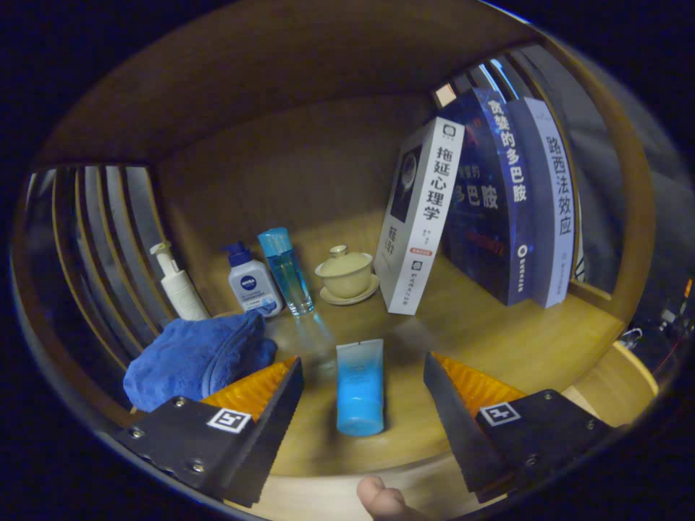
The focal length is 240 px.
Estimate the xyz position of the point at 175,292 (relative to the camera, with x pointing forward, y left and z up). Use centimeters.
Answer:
(27.2, 24.8, -4.9)

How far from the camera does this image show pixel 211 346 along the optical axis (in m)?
0.181

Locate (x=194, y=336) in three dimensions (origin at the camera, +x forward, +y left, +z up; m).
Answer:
(0.207, 0.169, -0.092)

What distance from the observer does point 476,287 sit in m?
0.278

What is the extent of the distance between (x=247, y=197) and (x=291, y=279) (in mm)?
174

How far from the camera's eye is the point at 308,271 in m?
0.395

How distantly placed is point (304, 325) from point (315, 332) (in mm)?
29

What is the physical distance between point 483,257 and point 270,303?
0.301 meters

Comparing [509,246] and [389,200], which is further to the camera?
[389,200]

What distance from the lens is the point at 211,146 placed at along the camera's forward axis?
1.015ft

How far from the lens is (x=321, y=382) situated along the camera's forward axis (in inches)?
7.49

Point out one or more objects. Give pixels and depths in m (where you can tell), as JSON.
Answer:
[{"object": "pump bottle", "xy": [179, 284], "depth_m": 0.276}, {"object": "small lotion bottle", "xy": [252, 282], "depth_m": 0.322}, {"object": "wooden countertop", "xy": [518, 339], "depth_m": 0.165}, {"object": "blue towel", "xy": [203, 358], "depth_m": 0.160}, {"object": "lidded teacup", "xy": [346, 273], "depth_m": 0.298}, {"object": "clear blue bottle", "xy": [286, 270]}]

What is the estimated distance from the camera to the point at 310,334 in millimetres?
274

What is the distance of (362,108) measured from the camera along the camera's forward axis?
0.321m

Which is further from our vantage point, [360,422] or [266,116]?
[266,116]

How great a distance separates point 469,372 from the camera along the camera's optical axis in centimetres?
10.4

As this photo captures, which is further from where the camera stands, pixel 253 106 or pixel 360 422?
pixel 253 106

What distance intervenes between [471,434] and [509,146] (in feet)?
0.778
